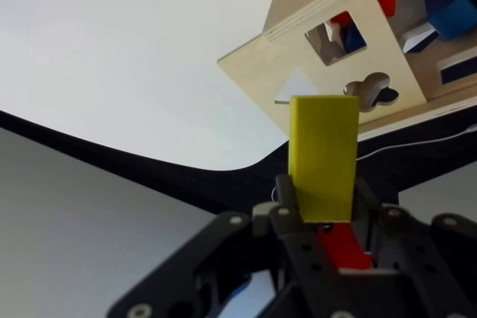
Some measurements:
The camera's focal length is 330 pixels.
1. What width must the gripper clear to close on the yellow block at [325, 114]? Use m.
The yellow block at [325, 114] measures 0.032m across.
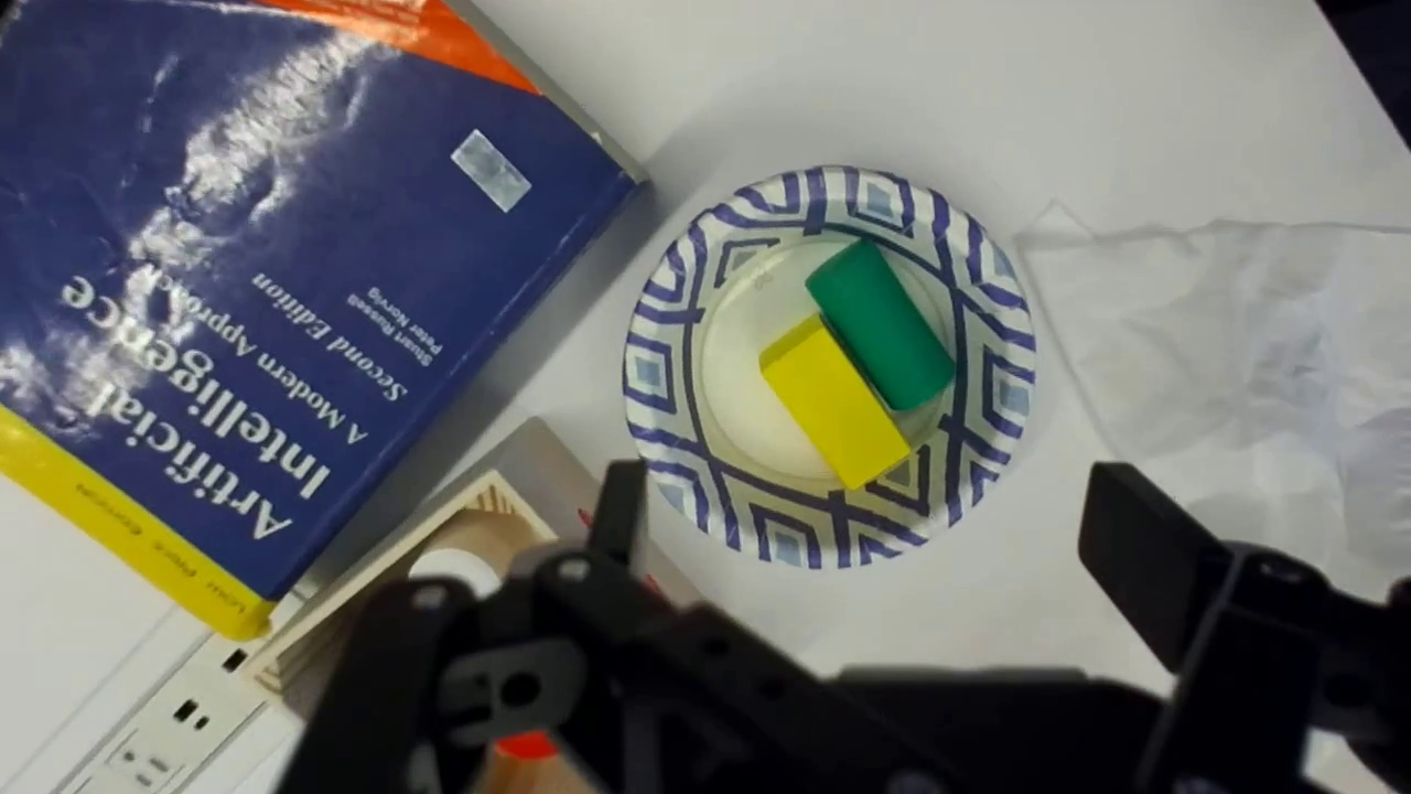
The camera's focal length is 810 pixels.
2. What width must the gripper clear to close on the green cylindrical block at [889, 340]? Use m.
The green cylindrical block at [889, 340] measures 0.030m across.
